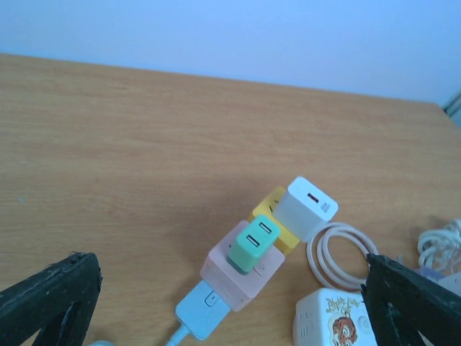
With col = int(2 * x / width), which index would the white adapter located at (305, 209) get, column 0 or column 1?
Answer:
Column 1
Which border of the image, left or right, is nearer to the white adapter?
Answer:
Right
